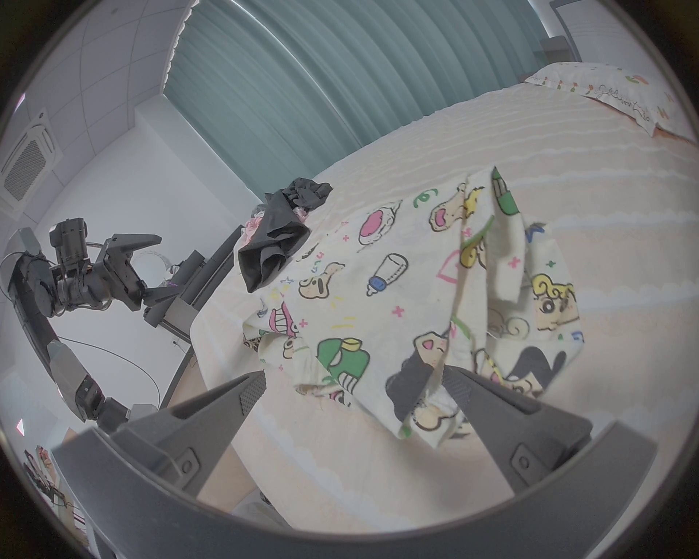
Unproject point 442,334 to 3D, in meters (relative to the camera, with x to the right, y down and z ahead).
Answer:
(0.051, 0.030, 0.095)

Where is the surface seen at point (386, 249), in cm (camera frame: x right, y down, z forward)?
(3.0, -2.4, 14.6)

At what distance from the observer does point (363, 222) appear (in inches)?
7.25

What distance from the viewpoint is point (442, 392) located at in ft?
0.29

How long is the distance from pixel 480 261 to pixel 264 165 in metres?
2.46

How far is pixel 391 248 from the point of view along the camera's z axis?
0.14 metres

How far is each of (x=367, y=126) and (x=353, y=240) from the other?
158.7 centimetres

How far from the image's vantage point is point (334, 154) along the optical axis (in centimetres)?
153.6

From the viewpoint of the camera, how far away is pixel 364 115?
1.17 metres

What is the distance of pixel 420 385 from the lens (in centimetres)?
9.2

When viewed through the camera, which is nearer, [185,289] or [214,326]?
[214,326]

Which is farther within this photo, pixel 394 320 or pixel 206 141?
pixel 206 141

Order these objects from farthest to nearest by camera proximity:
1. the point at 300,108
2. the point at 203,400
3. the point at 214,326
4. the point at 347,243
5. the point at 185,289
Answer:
the point at 185,289, the point at 300,108, the point at 214,326, the point at 347,243, the point at 203,400

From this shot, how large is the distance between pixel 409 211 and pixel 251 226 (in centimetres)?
70.1

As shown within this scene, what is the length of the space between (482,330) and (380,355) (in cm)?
6.0

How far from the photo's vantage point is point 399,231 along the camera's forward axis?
0.14m

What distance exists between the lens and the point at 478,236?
9.2cm

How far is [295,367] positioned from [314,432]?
0.190ft

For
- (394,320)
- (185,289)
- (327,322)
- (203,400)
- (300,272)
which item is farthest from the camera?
(185,289)

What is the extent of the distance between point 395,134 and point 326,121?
2.691ft

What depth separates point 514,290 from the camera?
8.5 cm

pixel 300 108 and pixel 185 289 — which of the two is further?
pixel 185 289

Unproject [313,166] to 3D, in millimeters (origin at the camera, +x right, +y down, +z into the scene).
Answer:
(-362, -1145, 1713)
